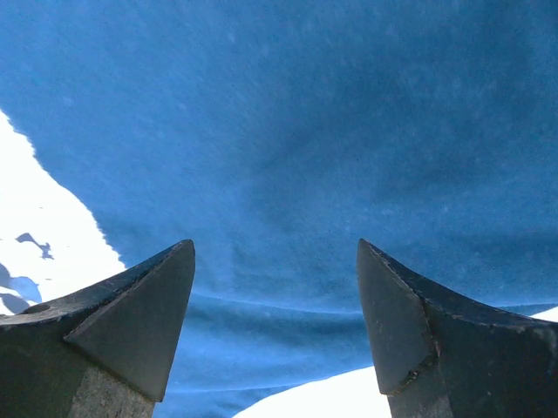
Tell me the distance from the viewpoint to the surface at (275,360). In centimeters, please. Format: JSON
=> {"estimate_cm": 23.7}
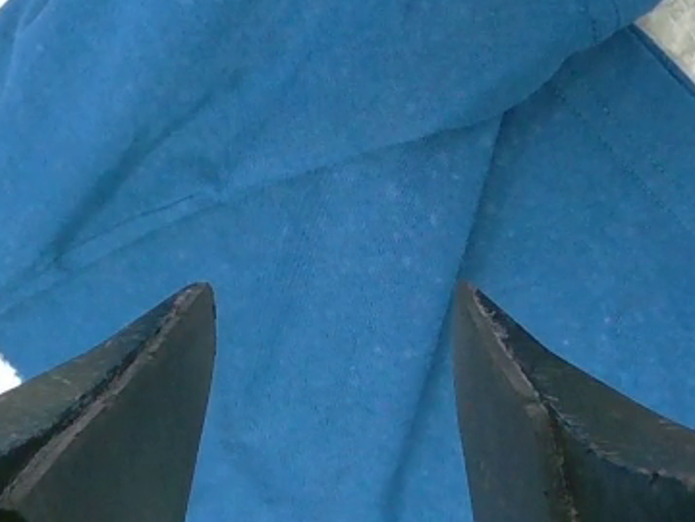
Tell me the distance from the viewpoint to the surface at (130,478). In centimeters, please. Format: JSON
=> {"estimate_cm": 9.9}
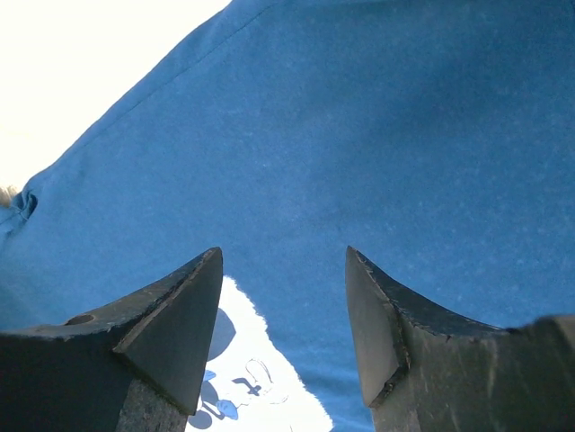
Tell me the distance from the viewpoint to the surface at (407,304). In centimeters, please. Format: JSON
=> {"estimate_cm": 8.7}
